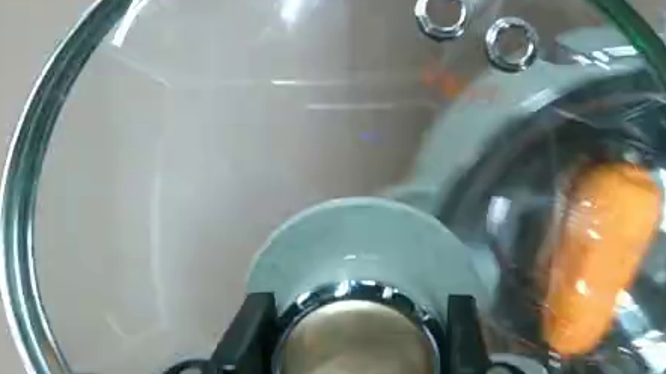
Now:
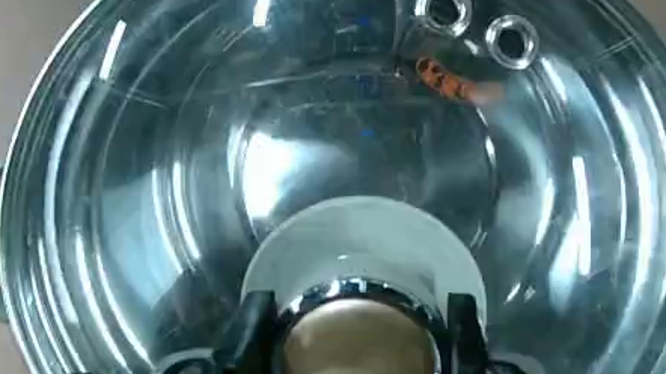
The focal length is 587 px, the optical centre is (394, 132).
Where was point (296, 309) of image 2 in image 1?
moved
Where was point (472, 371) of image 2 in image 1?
on the gripper
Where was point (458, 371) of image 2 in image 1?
on the gripper
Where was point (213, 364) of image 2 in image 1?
on the gripper
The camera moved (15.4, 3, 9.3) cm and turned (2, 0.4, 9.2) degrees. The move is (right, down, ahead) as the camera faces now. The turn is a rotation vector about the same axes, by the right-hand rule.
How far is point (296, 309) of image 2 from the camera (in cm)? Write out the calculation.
Match in image 1: it moved, so can't triangulate
Estimated depth ~ 13.3 cm
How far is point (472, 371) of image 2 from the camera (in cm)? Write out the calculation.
Match in image 1: it moves with the camera, so can't triangulate
Estimated depth ~ 11.0 cm
